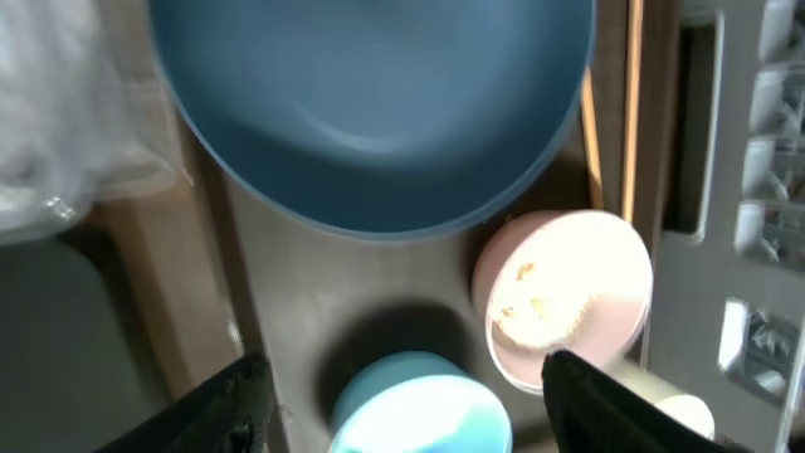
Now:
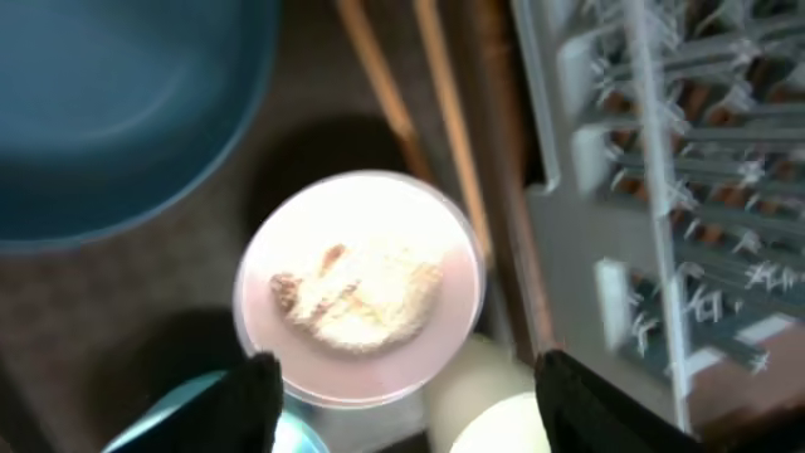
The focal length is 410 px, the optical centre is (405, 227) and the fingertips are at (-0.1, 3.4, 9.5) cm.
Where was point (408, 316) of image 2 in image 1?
[567, 328]
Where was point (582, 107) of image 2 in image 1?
[755, 187]
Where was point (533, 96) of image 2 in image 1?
[704, 167]
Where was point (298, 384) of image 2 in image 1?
[502, 367]
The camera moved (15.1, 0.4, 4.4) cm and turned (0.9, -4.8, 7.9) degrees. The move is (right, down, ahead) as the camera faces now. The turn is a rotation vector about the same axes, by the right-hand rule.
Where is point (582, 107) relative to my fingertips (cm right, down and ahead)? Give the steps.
Same point in image 1: (755, 187)
Lens distortion: small
Without the rotation = (755, 187) rotated by (-0.9, 4.8, -7.9) degrees = (809, 137)
Shift in x = 809 − 582 = 227 px
Pixels from centre = 809 − 405 = 404 px
Depth = (focal length × move right − pixels from centre × move ahead) ÷ shift = (410 × 15.1 − 404 × 4.4) ÷ 227 = (6191 − 1777.6) ÷ 227 = 4413.4 ÷ 227 = 19.4 cm
Right of the camera = (x − centre x) × depth ÷ focal length = (582 − 405) × 19.4 ÷ 410 = 8.4 cm
Down from the camera = (y − centre y) × depth ÷ focal length = (107 − 227) × 19.4 ÷ 410 = -5.7 cm
Offset = (right, down, depth) − fingertips = (8.4, -5.7, 19.4) − (-0.1, 3.4, 9.5) = (8.5, -9.1, 9.9) cm
If I closed now, would that point be between the fingertips? no
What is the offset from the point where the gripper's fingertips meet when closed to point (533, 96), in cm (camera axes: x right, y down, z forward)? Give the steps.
Same point in image 1: (704, 167)
Lens distortion: small
Without the rotation = (704, 167) rotated by (-0.9, 4.8, -7.9) degrees = (747, 124)
Shift in x = 747 − 533 = 214 px
Pixels from centre = 747 − 405 = 342 px
Depth = (focal length × move right − pixels from centre × move ahead) ÷ shift = (410 × 15.1 − 342 × 4.4) ÷ 214 = (6191 − 1504.8) ÷ 214 = 4686.2 ÷ 214 = 21.9 cm
Right of the camera = (x − centre x) × depth ÷ focal length = (533 − 405) × 21.9 ÷ 410 = 6.8 cm
Down from the camera = (y − centre y) × depth ÷ focal length = (96 − 227) × 21.9 ÷ 410 = -7.0 cm
Offset = (right, down, depth) − fingertips = (6.8, -7.0, 21.9) − (-0.1, 3.4, 9.5) = (6.9, -10.4, 12.4) cm
If I closed now, would that point be between the fingertips? no
